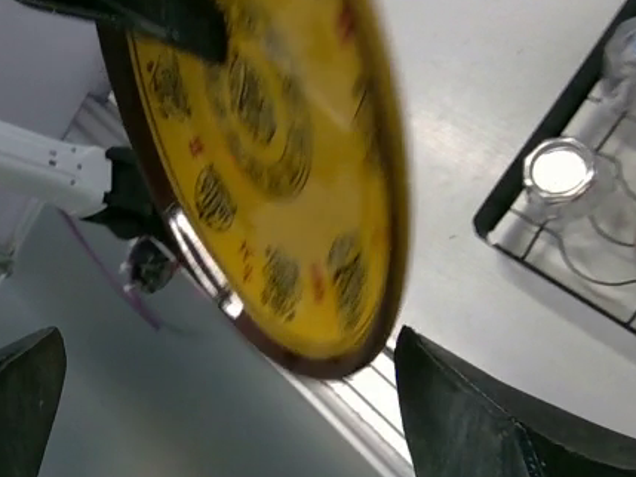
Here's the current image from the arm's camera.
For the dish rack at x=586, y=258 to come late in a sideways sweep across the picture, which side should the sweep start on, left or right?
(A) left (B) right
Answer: (A)
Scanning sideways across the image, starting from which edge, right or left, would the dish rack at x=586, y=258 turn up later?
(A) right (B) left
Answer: (B)
